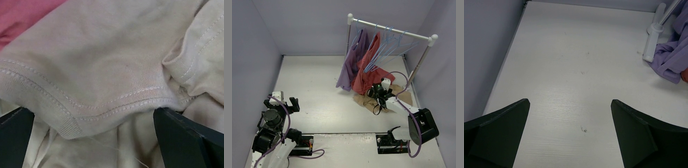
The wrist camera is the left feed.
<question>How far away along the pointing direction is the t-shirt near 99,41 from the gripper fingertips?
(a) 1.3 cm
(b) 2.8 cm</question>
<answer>b</answer>
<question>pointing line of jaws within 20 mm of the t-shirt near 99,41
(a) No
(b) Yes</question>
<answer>a</answer>
